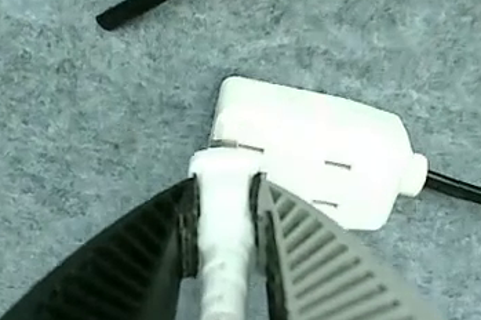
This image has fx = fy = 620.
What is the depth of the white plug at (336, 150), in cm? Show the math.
True size ≈ 5.6 cm
Edge pixels: (225, 81), (407, 195)
Apparent size = √((407 - 225)² + (195 - 81)²) = 215 px
Depth = focal length × true size / apparent size = 620 × 5.6 / 215 = 16.1 cm
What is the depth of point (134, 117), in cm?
17.1
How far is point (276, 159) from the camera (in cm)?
14.9
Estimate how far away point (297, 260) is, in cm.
10.6
